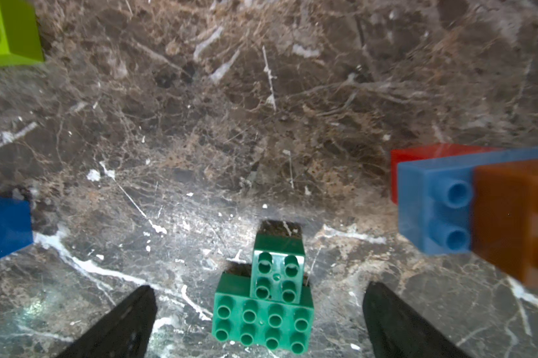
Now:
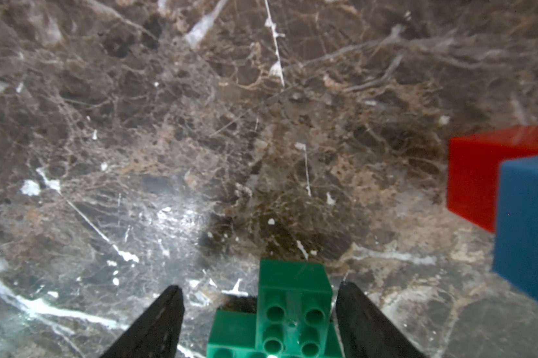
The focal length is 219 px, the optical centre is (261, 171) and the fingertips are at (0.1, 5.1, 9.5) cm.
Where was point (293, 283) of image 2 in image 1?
[278, 249]
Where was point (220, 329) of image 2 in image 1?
[224, 286]
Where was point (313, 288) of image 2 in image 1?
[293, 252]
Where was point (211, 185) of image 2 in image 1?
[222, 178]
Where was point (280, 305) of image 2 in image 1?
[268, 262]
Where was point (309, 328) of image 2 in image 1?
[288, 281]
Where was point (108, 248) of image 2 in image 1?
[145, 222]
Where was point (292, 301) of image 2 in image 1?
[277, 261]
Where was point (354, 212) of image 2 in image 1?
[324, 201]
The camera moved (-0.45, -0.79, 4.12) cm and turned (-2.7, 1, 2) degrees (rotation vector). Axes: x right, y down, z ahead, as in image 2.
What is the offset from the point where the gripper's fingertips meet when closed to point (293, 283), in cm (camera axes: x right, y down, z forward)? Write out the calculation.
Same point in image 1: (278, 249)
Lens distortion: small
Corrected for the turn = (278, 249) rotated by (2.7, -1, -2) degrees = (276, 237)
Parallax in y = 237 − 283 = -46 px
Pixels from centre = 237 − 171 = 66 px
Depth = (focal length × move down − pixels from centre × move ahead) / parallax = (219 × (-0.79) − 66 × 4.12) / (-46) = (-173.01 − 271.92) / (-46) = -444.93 / (-46) = 9.7 cm
Right of the camera ≈ 1.4 cm
Down from the camera ≈ 4.6 cm
From the fingertips = (right, down, depth) − fingertips = (1.4, 4.6, 9.7) − (0.1, 5.1, 9.5) = (1.3, -0.5, 0.2) cm
Between the fingers? yes
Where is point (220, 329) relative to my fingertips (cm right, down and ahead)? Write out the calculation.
Same point in image 1: (224, 286)
Lens distortion: small
Corrected for the turn = (224, 286) rotated by (2.7, -1, -2) degrees = (225, 275)
Parallax in y = 275 − 329 = -54 px
Pixels from centre = 275 − 171 = 104 px
Depth = (focal length × move down − pixels from centre × move ahead) / parallax = (219 × (-0.79) − 104 × 4.12) / (-54) = (-173.01 − 428.48) / (-54) = -601.49 / (-54) = 11.1 cm
Right of the camera ≈ -2.1 cm
Down from the camera ≈ 7.5 cm
From the fingertips = (right, down, depth) − fingertips = (-2.1, 7.5, 11.1) − (0.1, 5.1, 9.5) = (-2.2, 2.4, 1.6) cm
Between the fingers? no
